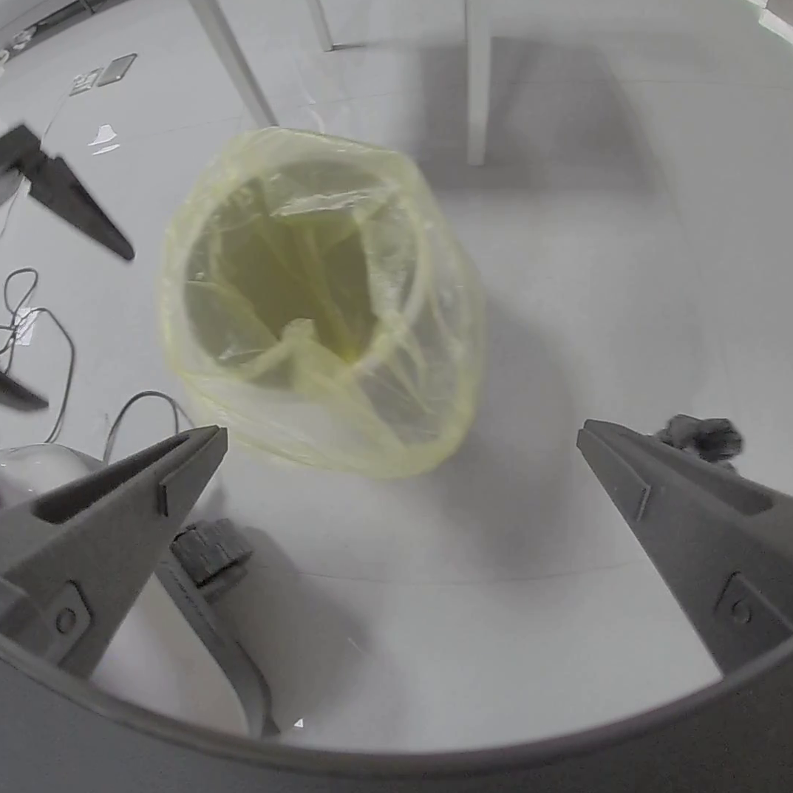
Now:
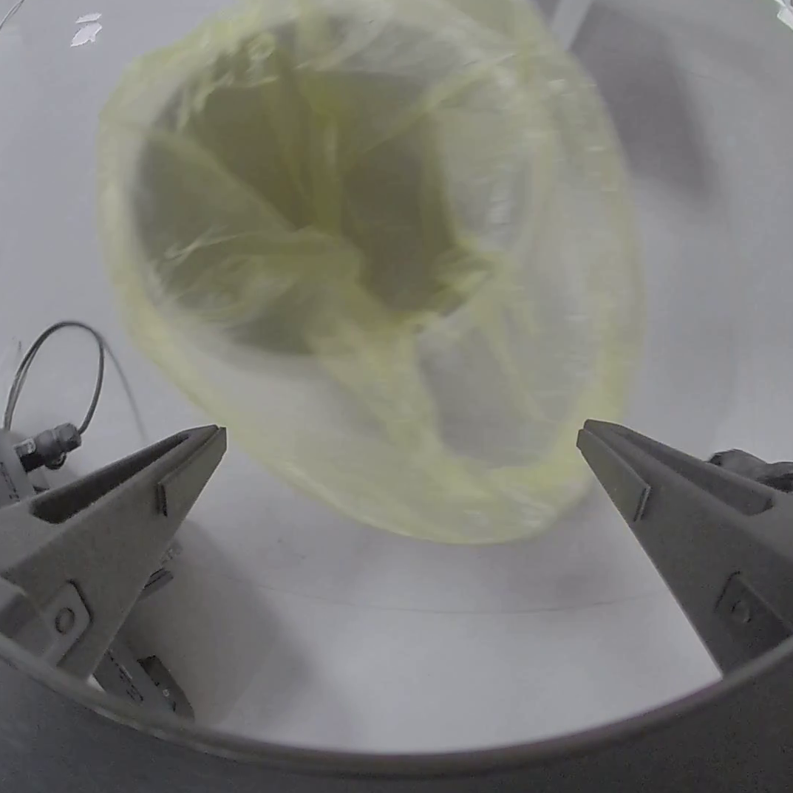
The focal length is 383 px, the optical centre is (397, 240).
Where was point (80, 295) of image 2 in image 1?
[151, 371]
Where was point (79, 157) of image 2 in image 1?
[130, 264]
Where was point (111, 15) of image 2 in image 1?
[130, 139]
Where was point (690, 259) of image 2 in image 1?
[642, 254]
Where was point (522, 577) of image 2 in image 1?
[524, 546]
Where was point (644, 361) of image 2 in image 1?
[607, 351]
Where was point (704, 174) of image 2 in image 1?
[649, 172]
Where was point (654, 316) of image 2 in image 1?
[611, 311]
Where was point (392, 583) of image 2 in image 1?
[416, 559]
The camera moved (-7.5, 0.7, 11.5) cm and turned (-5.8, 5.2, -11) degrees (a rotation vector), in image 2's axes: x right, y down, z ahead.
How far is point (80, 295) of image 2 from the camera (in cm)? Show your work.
In image 1: (151, 371)
Lens distortion: too large to triangulate
Depth by eye: about 38.4 cm
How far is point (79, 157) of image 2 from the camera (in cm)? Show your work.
In image 1: (130, 264)
Lens distortion: too large to triangulate
Depth by eye: about 46.3 cm
